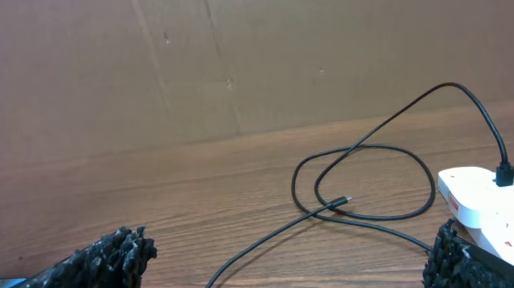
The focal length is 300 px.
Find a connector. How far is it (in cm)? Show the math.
Pixel: (504, 173)
Edges: (505, 163), (505, 186)
Span in the image = 186 - 163 = 23 px
Physical span: about 2.2 cm
Depth = focal length * physical span / span in the image = 300 * 2.2 / 23 = 28.7 cm
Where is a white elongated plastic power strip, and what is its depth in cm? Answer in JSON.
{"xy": [491, 209], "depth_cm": 26.5}
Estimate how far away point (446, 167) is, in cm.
41.2
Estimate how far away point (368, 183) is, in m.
0.412
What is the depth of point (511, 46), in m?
0.537
